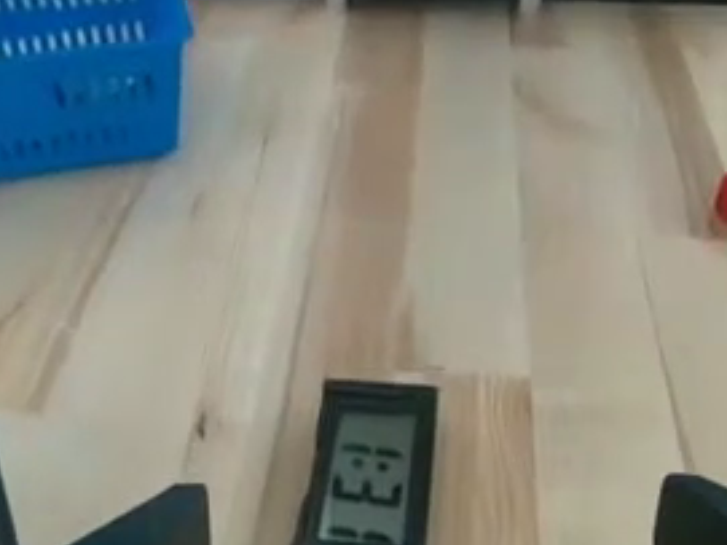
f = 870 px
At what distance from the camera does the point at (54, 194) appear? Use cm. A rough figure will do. Approximately 37 centimeters.
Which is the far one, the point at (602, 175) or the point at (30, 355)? It would be the point at (602, 175).
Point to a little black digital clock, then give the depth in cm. (366, 481), 24 centimeters
